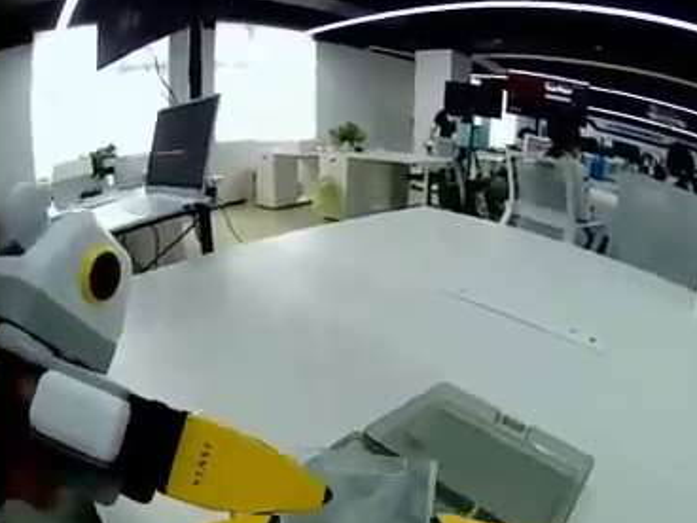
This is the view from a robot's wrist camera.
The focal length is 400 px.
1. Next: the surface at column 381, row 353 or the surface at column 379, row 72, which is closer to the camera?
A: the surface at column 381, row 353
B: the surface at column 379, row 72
A
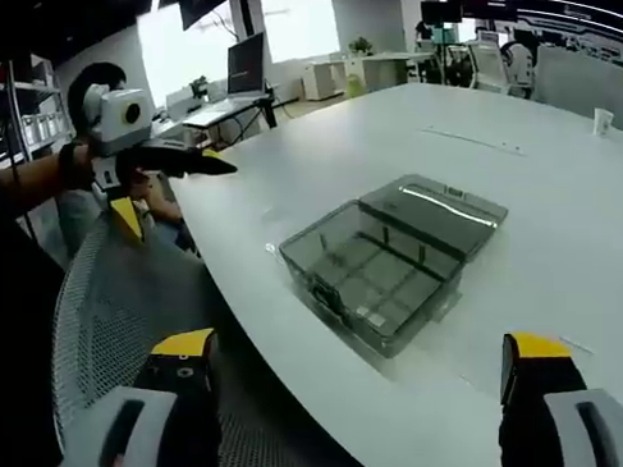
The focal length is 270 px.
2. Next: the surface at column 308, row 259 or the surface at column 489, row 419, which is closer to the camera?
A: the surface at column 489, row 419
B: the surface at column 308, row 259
A
